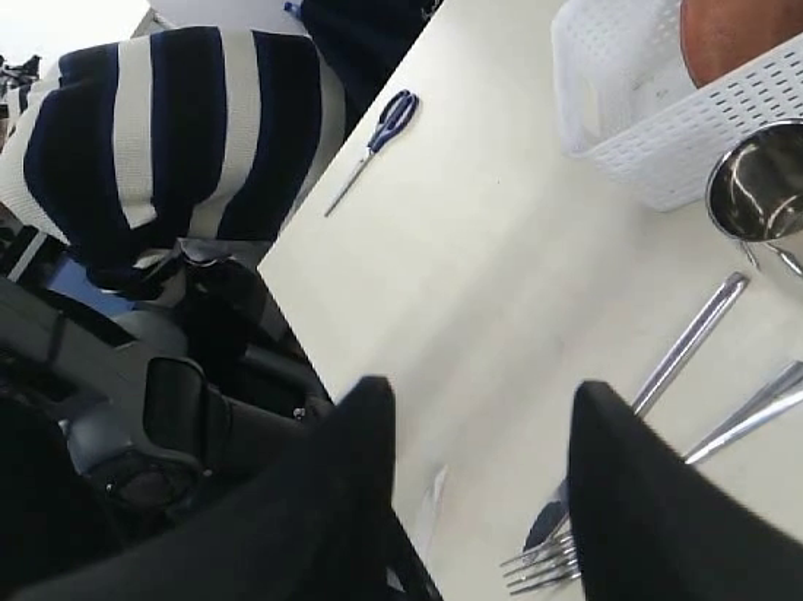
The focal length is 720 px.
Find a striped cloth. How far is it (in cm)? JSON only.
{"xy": [196, 132], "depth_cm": 115.4}
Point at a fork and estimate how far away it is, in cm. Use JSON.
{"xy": [546, 565], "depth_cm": 42.0}
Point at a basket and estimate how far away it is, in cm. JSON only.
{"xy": [682, 124], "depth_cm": 41.0}
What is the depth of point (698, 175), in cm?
45.0
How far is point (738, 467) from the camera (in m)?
0.371
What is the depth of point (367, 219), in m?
0.757
